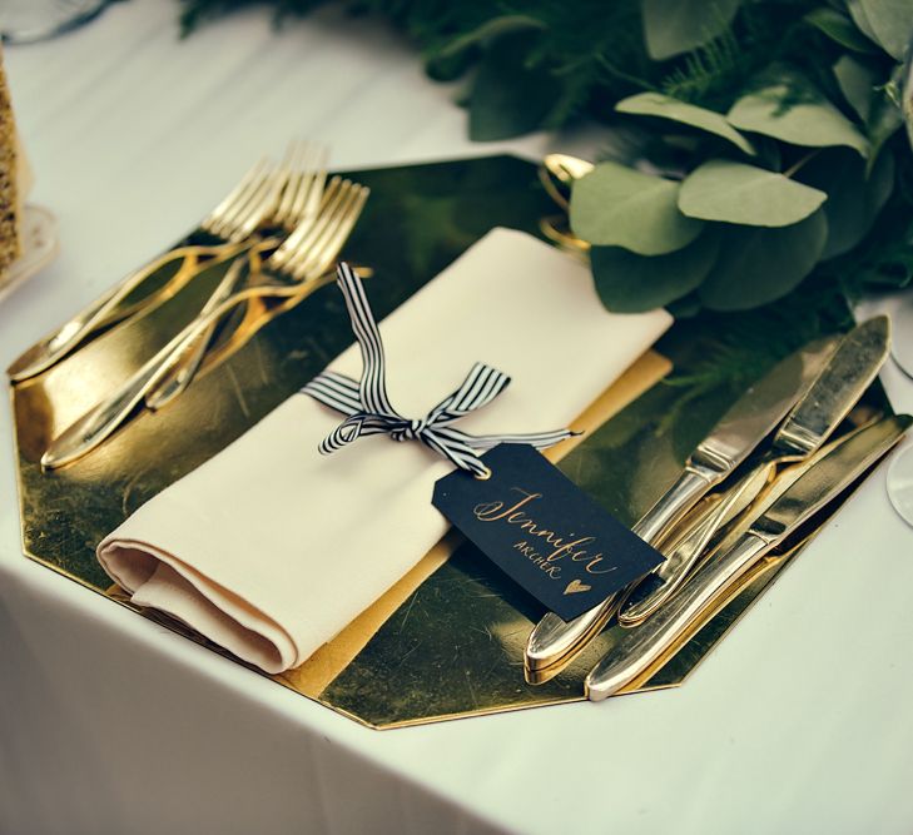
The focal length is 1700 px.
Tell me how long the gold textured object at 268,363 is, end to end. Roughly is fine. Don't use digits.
three hundred four millimetres
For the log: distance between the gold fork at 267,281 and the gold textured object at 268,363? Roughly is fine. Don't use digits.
fifty-two millimetres
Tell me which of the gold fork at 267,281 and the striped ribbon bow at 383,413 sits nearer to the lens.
the striped ribbon bow
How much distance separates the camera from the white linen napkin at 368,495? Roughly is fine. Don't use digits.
six hundred nineteen millimetres
